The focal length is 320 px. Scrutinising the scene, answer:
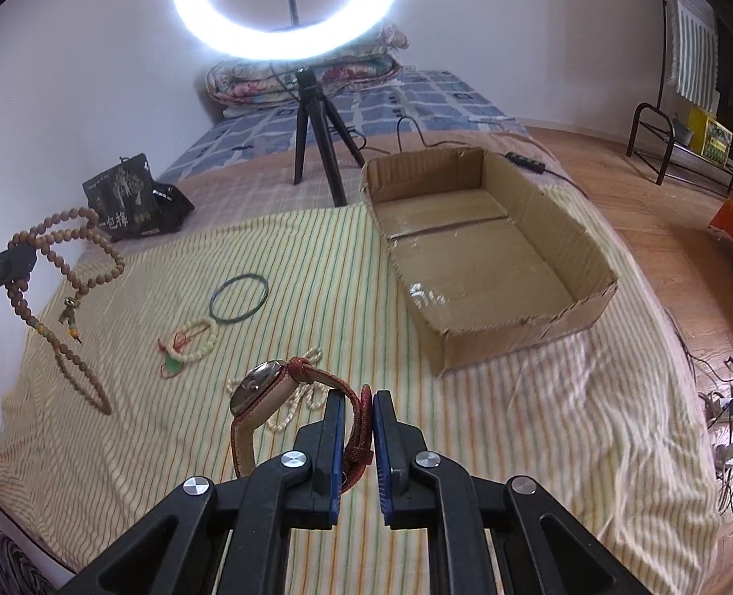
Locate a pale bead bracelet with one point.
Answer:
(194, 336)

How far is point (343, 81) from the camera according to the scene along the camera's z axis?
96.1cm

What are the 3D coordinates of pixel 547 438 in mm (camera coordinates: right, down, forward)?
(132, 99, 184)

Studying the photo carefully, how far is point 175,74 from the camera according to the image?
74.2cm

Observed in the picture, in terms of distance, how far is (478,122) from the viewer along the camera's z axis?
2.098 ft

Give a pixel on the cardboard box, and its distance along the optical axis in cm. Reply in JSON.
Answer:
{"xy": [581, 267], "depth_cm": 23.8}

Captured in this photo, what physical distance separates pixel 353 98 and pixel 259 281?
859 millimetres

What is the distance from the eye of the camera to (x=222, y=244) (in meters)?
0.394

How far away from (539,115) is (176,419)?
200.6 cm

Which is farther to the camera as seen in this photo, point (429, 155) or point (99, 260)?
point (99, 260)

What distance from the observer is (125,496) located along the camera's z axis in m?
0.178

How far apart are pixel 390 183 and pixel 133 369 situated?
376mm

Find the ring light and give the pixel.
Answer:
(289, 11)

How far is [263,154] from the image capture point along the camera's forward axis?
0.631 meters

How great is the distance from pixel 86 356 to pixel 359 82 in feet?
3.797

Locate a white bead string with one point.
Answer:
(299, 400)

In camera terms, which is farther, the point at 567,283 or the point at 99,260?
the point at 99,260

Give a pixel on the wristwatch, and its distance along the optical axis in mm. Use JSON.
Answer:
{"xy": [269, 390], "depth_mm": 108}

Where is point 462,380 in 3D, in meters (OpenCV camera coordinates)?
(0.075, 0.063, 0.229)

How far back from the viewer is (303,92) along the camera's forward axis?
33.9cm

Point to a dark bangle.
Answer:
[240,299]

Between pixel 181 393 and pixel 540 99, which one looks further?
pixel 540 99

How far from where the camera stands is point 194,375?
260 mm
